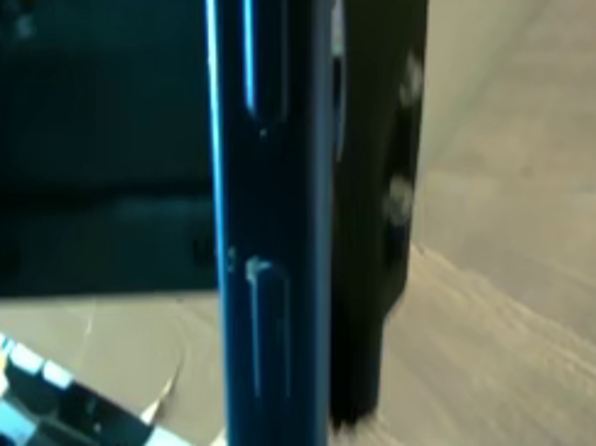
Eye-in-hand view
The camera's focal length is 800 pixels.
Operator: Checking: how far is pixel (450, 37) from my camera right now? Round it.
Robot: 40 in
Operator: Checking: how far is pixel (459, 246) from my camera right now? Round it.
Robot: 33 in
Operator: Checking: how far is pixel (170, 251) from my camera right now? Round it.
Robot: 5 in
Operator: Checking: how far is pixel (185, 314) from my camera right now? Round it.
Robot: 40 in
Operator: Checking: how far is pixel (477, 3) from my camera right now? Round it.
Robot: 40 in
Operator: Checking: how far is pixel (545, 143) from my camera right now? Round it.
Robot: 32 in
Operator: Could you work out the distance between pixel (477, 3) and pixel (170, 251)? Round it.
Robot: 37 in
